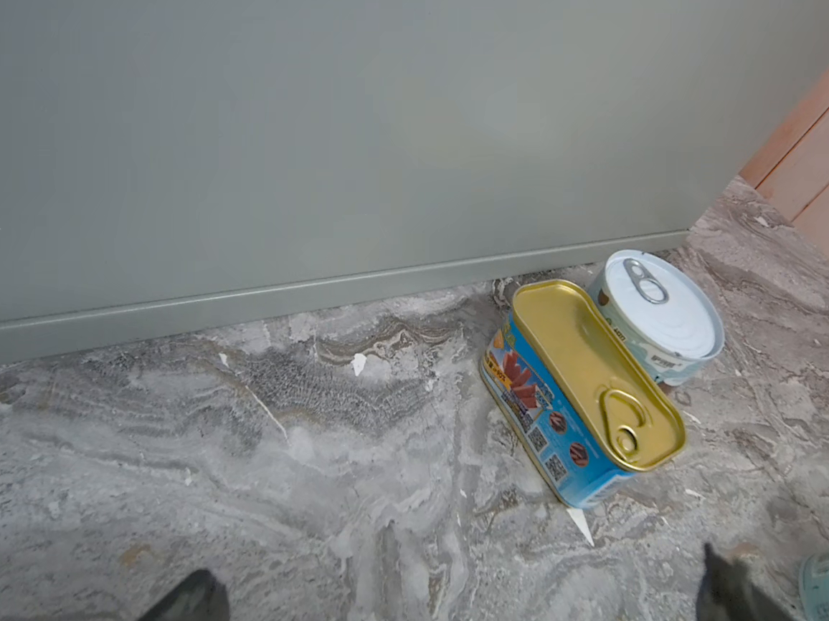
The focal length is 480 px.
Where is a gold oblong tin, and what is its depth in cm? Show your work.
Location: (631, 415)
Edges: (537, 283), (663, 462)
Apparent span = √((663 − 537)² + (462 − 283)²) = 219 px
Physical span ≈ 10.1 cm
Distance = focal length × physical span / apparent span = 480 × 10.1 / 219 = 22.1 cm
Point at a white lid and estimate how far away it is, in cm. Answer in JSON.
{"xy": [665, 305], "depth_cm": 27.2}
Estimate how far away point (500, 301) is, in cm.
31.6
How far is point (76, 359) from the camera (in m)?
0.198
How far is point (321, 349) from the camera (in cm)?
24.4
